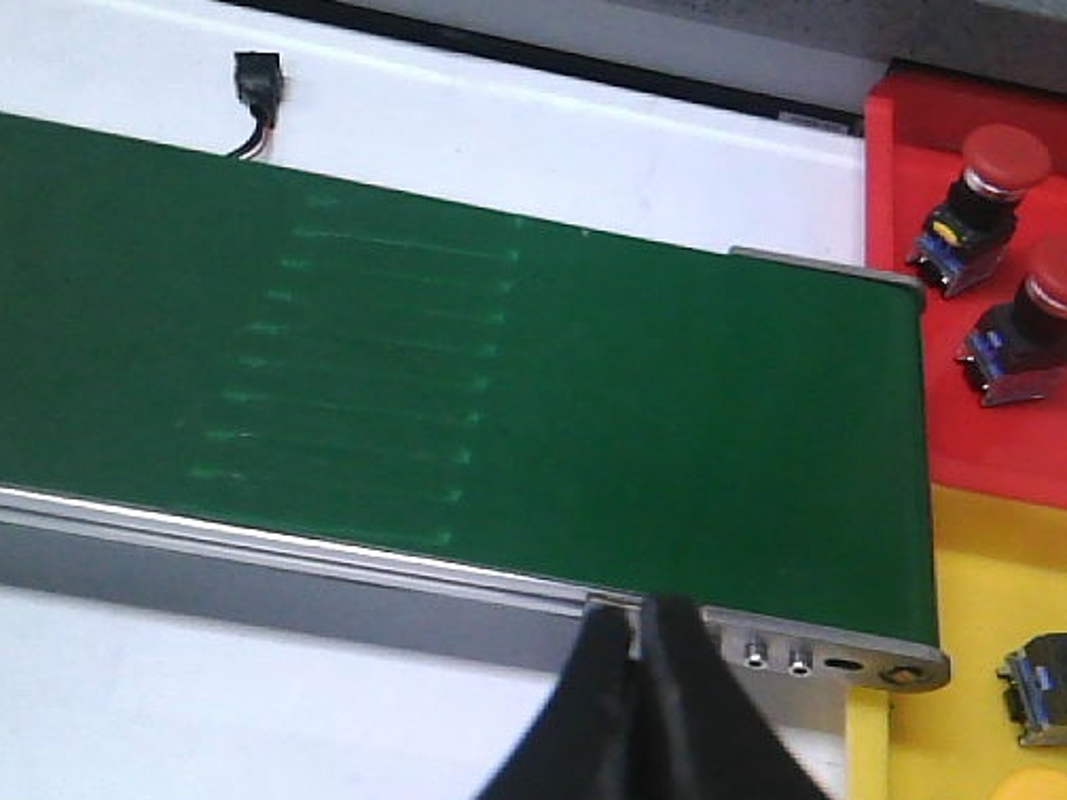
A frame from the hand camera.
To grasp the red button near (1006, 157), the gripper must open about 3 centimeters.
The distance from the camera to the red button near (1006, 157) is 44 centimeters.
